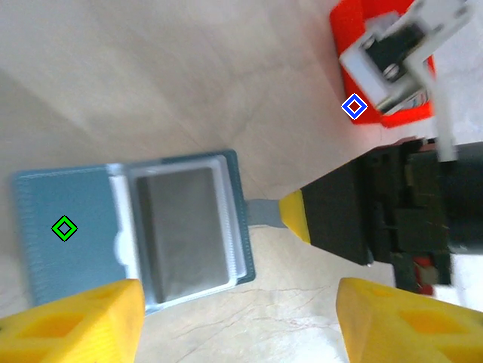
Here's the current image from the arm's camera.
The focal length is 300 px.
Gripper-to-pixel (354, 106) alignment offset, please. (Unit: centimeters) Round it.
right by 11 cm; up by 1 cm
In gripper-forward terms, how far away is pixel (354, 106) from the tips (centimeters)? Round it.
22 cm
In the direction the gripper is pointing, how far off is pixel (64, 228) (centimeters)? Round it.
8 cm
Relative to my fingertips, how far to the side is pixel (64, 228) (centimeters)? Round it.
left by 11 cm
